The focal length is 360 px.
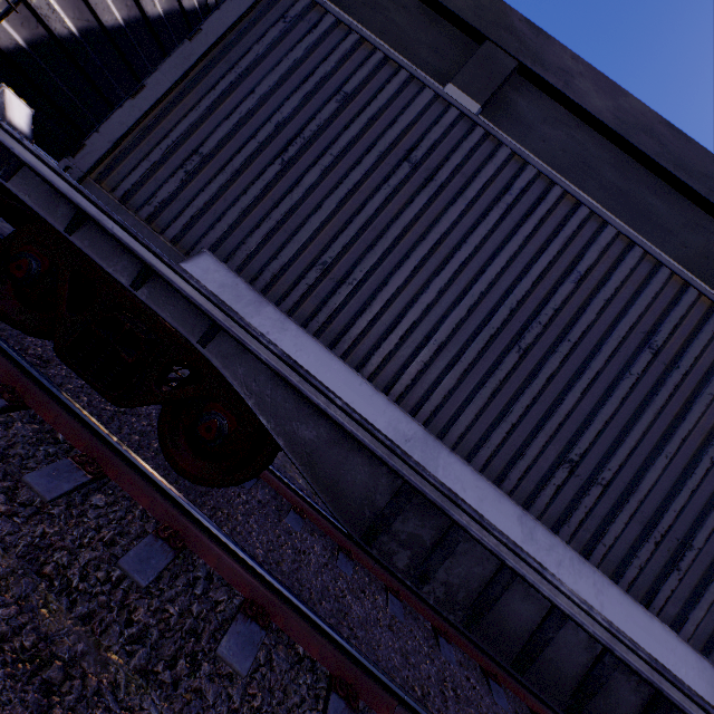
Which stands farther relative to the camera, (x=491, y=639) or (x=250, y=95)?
(x=250, y=95)

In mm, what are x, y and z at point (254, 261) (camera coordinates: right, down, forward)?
(-844, -789, 2951)

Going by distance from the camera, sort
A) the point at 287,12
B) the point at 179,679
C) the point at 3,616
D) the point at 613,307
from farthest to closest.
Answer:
1. the point at 287,12
2. the point at 613,307
3. the point at 179,679
4. the point at 3,616

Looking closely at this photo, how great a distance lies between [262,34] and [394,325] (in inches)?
113

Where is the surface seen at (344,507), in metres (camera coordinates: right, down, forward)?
(-0.10, 1.11, 2.65)

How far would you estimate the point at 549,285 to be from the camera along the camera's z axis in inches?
117

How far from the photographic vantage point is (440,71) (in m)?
8.41

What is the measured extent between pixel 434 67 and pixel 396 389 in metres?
9.16

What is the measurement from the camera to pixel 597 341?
2.93 m

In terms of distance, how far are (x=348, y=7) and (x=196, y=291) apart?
32.4ft

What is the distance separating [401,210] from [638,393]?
2.46m

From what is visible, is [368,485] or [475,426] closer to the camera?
[368,485]

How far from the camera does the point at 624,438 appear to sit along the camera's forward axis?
2.82 meters

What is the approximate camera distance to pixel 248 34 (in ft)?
10.4

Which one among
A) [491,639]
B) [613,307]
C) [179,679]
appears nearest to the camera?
[179,679]

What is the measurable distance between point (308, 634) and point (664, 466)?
117 inches

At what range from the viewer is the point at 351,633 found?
310 cm

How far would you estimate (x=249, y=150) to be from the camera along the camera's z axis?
302 centimetres

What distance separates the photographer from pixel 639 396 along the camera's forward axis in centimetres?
290

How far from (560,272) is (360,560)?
156 inches

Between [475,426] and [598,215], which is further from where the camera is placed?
[598,215]

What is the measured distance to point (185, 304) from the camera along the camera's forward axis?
9.16 feet

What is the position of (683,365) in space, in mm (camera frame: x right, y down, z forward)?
(2649, 68, 2898)
